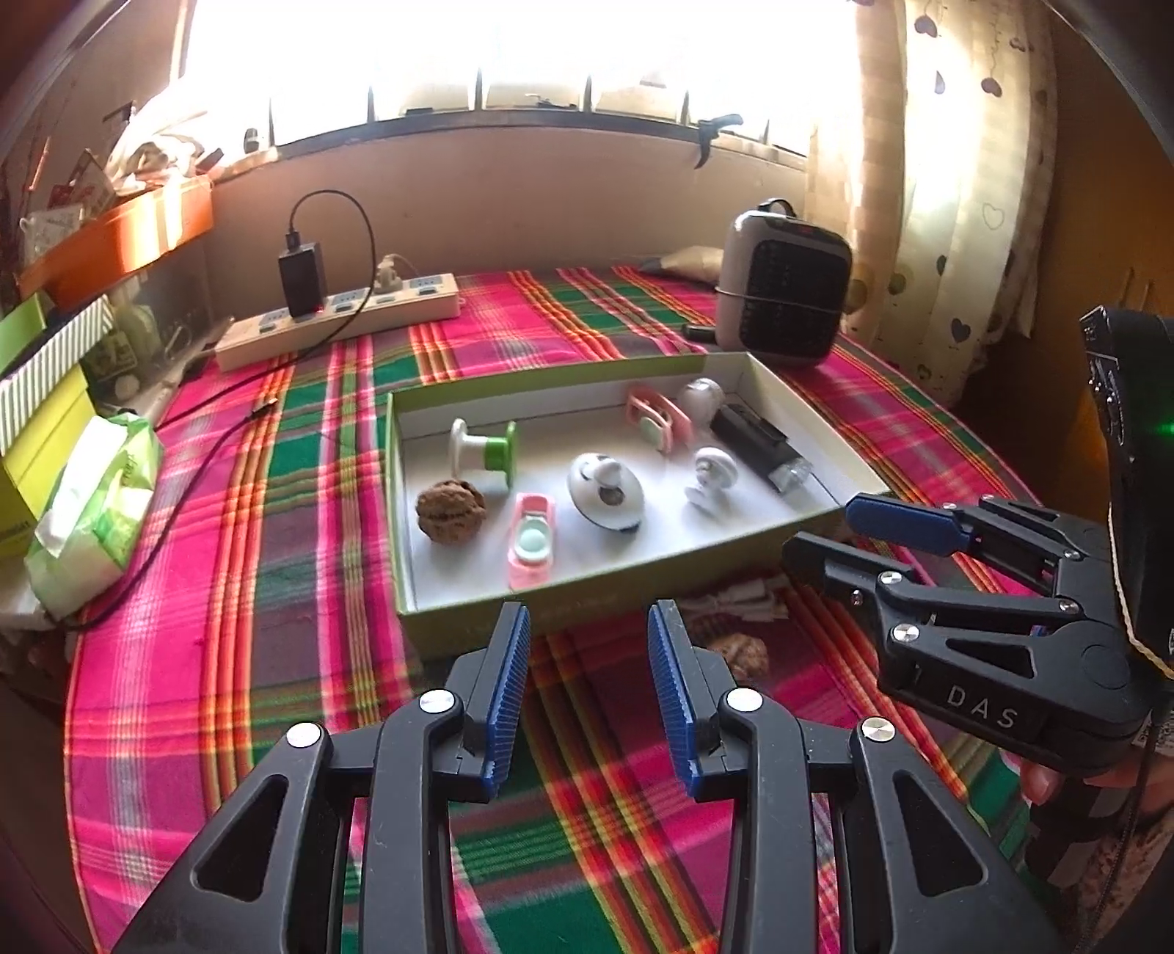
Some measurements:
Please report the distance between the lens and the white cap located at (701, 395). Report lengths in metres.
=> The white cap located at (701, 395) sits about 0.267 metres away.
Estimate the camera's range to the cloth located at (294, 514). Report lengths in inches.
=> About 8.2 inches.
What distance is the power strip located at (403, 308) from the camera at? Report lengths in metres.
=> Its depth is about 0.367 metres.
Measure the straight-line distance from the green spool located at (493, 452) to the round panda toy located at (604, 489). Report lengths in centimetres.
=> Roughly 5.7 centimetres in a straight line.
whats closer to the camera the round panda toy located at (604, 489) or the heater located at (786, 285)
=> That's the round panda toy.
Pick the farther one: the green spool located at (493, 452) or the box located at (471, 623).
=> The green spool, it's more distant.
